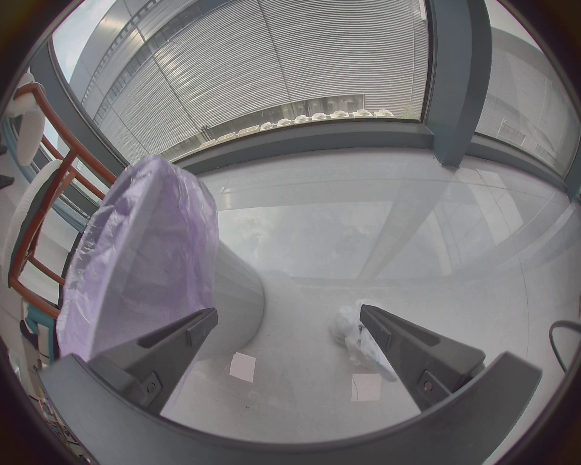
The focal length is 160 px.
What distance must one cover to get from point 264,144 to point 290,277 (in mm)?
396

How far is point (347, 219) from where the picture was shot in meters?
0.297

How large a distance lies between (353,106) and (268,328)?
1.961 ft

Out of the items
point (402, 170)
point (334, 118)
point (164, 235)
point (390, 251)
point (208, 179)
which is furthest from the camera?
point (208, 179)

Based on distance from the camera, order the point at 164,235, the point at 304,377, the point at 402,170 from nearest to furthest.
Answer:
1. the point at 164,235
2. the point at 304,377
3. the point at 402,170

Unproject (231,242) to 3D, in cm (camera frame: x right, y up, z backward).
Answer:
(-13.1, -2.2, -34.2)

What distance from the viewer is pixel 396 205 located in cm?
28.4

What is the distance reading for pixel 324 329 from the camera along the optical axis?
0.701 feet

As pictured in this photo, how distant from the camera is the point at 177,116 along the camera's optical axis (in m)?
0.421

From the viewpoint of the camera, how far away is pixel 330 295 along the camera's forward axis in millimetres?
238

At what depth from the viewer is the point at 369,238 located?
26.7cm

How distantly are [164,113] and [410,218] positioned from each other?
83.0cm

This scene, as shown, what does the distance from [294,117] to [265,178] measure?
229mm

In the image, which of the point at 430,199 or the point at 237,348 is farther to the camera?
the point at 430,199

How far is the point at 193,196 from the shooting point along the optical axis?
106mm

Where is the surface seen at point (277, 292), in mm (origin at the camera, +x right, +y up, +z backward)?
(-22, -104, -262)

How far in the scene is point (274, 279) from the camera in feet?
0.902

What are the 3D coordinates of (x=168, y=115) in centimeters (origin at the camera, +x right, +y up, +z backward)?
(-45.5, 43.9, -40.7)

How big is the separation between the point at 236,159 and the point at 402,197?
0.502m

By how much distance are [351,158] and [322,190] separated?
14.2 centimetres

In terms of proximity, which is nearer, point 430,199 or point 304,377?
point 304,377

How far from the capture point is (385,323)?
6.6 centimetres

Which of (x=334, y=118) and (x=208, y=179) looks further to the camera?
(x=208, y=179)
